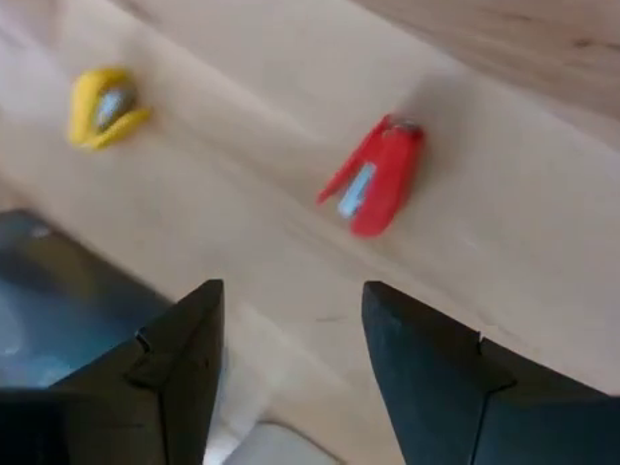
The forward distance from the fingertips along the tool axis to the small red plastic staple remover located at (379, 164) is 4.1 cm.
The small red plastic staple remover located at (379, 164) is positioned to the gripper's right.
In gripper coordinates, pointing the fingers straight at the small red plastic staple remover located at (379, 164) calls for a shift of 2.6 cm right and 2.7 cm up.
